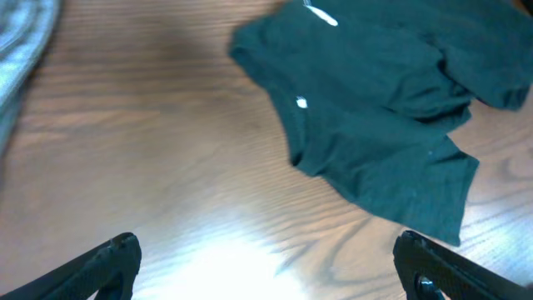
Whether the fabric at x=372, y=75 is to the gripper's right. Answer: yep
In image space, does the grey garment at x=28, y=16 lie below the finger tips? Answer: nope
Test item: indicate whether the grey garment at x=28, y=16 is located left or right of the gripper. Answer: left
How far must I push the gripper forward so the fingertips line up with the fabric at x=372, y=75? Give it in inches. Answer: 11.7 inches
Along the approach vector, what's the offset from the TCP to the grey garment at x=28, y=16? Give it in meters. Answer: 0.170 meters
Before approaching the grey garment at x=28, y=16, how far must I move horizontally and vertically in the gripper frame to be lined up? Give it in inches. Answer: left by 7.6 inches; up by 2.9 inches
